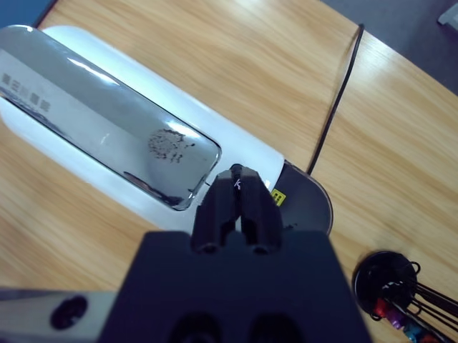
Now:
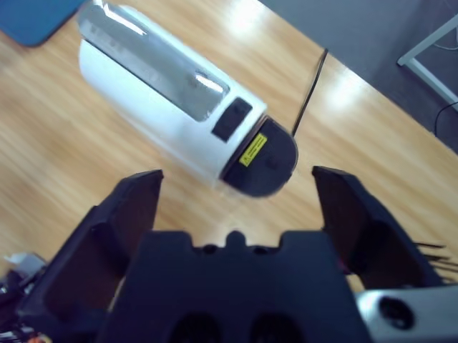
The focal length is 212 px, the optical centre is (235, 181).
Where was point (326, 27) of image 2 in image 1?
out of view
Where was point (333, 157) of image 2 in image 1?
[374, 172]
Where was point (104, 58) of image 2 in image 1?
[29, 121]
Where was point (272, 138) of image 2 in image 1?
[293, 193]
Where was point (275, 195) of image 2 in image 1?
hidden
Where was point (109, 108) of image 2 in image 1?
hidden
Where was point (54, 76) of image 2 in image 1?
hidden
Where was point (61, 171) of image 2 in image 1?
[51, 215]
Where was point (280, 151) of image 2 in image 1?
[305, 214]
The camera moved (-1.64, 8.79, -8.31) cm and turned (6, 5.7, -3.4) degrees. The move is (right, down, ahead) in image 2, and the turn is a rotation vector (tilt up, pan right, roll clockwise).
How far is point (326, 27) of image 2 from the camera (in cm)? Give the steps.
Same point in image 1: out of view, so can't triangulate
Depth by eye ≈ 137.5 cm
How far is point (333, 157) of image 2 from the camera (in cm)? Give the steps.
Same point in image 1: (374, 172)
Lens distortion: small
Corrected for the turn = (374, 172) rotated by (-6, -5.7, 3.4) degrees = (346, 201)
Parallax in y = 201 − 157 = 44 px
Pixels from centre = 201 − 181 = 20 px
Depth = (focal length × move down − pixels from centre × move ahead) / parallax = (212 × 8.79 − 20 × (-8.31)) / 44 = (1863.48 − (-166.2)) / 44 = 2029.68 / 44 = 46.1 cm
